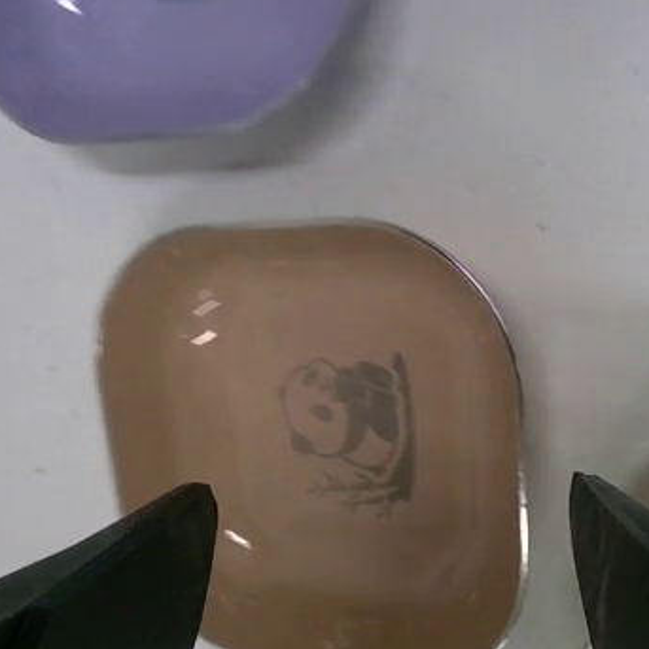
### Relative to the lavender plate seen at (97,38), is the camera's pointing error a leftward one?
no

### Rotate the picture 90 degrees clockwise: which edge, bottom or top, is the lavender plate seen at (97,38) now closer to?
top

